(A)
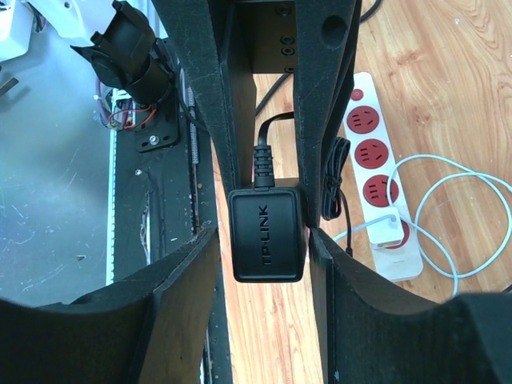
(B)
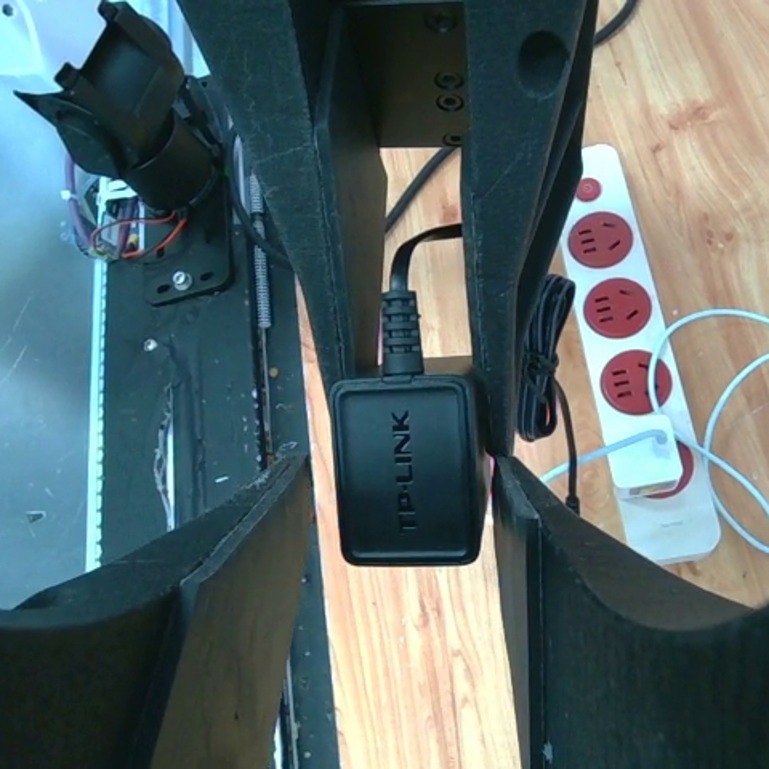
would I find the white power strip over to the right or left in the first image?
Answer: right
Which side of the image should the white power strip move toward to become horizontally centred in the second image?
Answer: left
